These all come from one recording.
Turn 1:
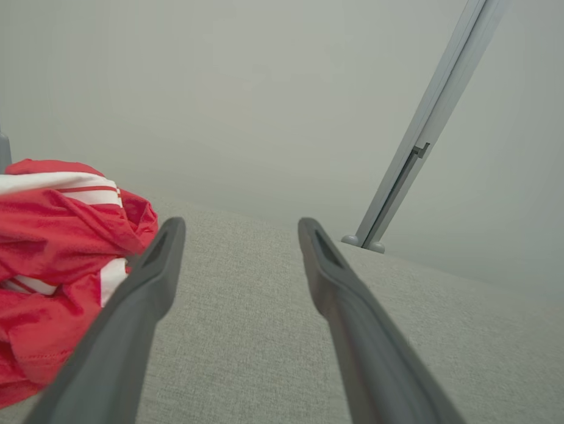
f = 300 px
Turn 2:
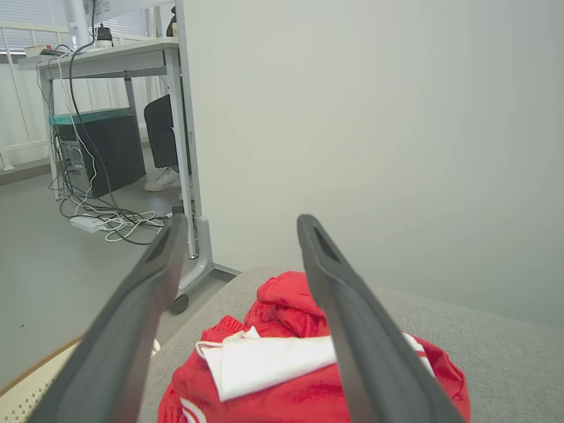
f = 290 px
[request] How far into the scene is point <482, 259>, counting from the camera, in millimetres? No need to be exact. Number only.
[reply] 613
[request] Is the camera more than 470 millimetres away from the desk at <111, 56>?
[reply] yes
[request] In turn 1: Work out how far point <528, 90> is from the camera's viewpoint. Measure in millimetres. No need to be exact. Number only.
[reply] 615
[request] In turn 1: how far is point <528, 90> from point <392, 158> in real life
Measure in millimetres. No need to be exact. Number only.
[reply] 280
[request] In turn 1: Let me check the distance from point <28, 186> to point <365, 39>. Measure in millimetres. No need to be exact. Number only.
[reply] 611
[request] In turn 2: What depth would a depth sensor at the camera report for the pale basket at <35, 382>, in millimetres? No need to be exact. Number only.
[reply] 518
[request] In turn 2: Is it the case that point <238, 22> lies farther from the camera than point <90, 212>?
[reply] no
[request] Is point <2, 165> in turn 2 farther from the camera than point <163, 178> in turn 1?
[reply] yes
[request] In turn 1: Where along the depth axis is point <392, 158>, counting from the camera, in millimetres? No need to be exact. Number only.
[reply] 691
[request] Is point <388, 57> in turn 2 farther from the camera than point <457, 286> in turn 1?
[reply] yes
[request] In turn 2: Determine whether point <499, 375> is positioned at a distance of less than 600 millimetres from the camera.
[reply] yes
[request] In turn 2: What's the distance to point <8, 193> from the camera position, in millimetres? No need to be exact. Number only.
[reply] 1868
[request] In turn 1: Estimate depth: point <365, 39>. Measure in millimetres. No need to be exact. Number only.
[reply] 589
